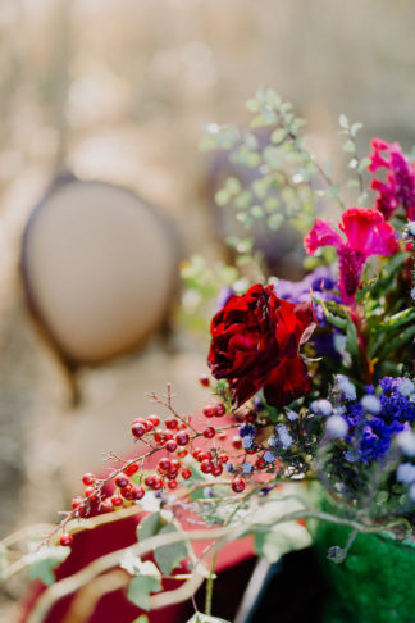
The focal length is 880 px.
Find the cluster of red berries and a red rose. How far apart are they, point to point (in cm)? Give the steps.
Cluster of red berries: at (165, 465), depth ≈ 60.1 cm
Red rose: at (261, 346), depth ≈ 59.0 cm
Difference across the image ≈ 10.5 cm
Depth difference = 60.1 - 59.0 = 1.1 cm
Straight-line distance = sqrt(difference across the image^2 + depth difference^2) = sqrt(10.5^2 + 1.1^2) = 10.6 cm
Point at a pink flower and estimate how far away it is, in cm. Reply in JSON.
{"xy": [355, 245], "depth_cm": 61.4}
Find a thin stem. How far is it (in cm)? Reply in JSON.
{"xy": [210, 583], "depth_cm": 58.3}
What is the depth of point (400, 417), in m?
0.584
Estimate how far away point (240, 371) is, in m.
0.589
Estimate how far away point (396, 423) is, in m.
0.570
